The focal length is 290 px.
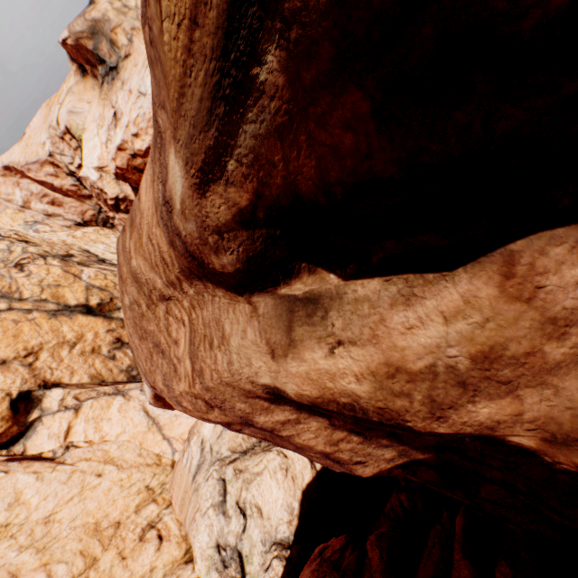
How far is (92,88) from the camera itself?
99.3ft

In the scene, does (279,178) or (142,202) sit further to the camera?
(142,202)

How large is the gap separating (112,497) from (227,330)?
1793 cm

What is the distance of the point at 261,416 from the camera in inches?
205

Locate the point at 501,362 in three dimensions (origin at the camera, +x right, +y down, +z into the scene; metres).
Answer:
(1.89, 0.65, 2.57)

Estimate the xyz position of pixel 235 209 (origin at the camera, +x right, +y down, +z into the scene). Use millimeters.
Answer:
(-555, -825, 2984)

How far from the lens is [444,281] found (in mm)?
2652

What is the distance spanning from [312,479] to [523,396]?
15372 millimetres

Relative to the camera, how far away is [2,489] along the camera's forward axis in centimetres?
1508

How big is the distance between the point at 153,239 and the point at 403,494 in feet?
45.2

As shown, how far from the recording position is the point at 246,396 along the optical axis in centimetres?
497

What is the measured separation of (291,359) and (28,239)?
34862mm

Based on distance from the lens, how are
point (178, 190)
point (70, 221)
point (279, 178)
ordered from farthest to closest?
1. point (70, 221)
2. point (178, 190)
3. point (279, 178)

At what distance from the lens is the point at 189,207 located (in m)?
3.38

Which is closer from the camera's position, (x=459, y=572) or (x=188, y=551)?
(x=459, y=572)

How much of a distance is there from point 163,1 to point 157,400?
8.55 meters

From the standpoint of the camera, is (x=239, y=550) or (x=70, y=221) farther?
(x=70, y=221)

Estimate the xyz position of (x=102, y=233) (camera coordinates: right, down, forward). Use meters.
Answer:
(-23.78, -7.08, 36.84)

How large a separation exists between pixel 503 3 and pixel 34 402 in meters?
26.5

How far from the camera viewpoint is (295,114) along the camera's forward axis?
204 centimetres

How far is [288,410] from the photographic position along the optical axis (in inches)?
197

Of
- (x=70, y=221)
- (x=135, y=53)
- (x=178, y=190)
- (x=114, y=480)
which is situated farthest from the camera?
(x=70, y=221)

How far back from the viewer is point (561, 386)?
250 cm
